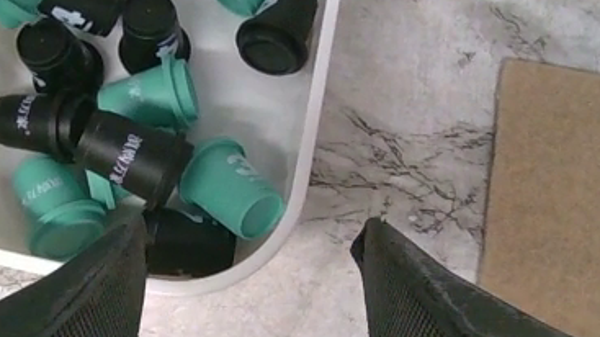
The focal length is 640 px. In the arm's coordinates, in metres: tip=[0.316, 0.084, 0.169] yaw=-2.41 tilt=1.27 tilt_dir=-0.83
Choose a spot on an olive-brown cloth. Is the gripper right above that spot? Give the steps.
Olive-brown cloth: pixel (592, 211)
Where the gripper would land: (254, 332)
Offset right in the picture ≈ 0.163 m
Offset up in the picture ≈ 0.056 m
Picture right, in the arm's axes = (cos(yaw), sin(yaw)) = (cos(-2.41), sin(-2.41)) = (-0.744, -0.668)
Picture up, in the arm's axes = (-sin(yaw), cos(yaw)) = (0.668, -0.744)
Move = offset right × picture right + offset up × picture up = 0.163 × (-0.744, -0.668) + 0.056 × (0.668, -0.744) = (-0.084, -0.151) m
New position = tip + move = (0.316, 0.084) + (-0.084, -0.151) = (0.232, -0.067) m
Length of the move = √((-0.084)² + (-0.151)²) = 0.173 m
Lined up (within 0.02 m)? 0.173 ≥ 0.02, so no
